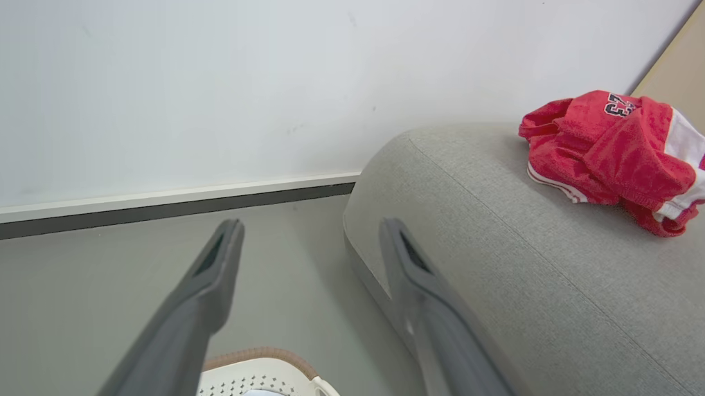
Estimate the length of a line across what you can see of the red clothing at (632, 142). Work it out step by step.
Actual size ≈ 13.3 cm
Edges: (609, 203), (650, 99)
Apparent size = √((650 − 609)² + (203 − 99)²) = 112 px
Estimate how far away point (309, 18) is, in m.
0.586
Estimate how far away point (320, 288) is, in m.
0.683
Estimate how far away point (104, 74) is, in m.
0.507
